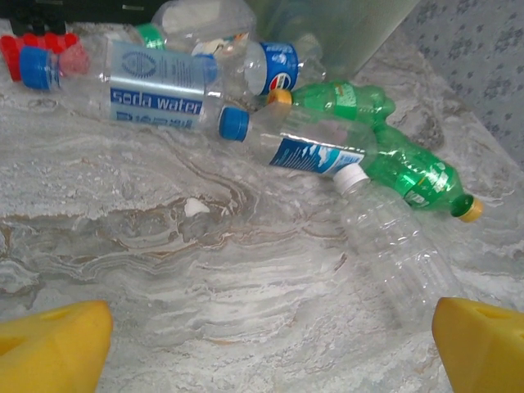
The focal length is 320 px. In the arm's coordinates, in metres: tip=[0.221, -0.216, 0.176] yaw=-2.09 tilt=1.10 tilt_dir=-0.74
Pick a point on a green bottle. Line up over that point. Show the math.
Green bottle: pixel (409, 176)
Going straight down, the gripper lands at: (178, 375)
Offset right in the image ≈ 0.211 m
Offset up in the image ≈ 0.197 m
Image right, in the arm's axes = (cos(yaw), sin(yaw)) = (cos(-2.09), sin(-2.09)) = (-0.496, -0.868)
Image up, in the arm's axes = (-sin(yaw), cos(yaw)) = (0.868, -0.496)
Move = offset right × image right + offset up × image up = 0.211 × (-0.496, -0.868) + 0.197 × (0.868, -0.496) = (0.066, -0.281) m
Goal = tip + move = (0.221, -0.216) + (0.066, -0.281) = (0.287, -0.497) m
Length of the move = √(0.066² + (-0.281)²) = 0.289 m
Already lined up (within 0.02 m)? 0.289 ≥ 0.02, so no
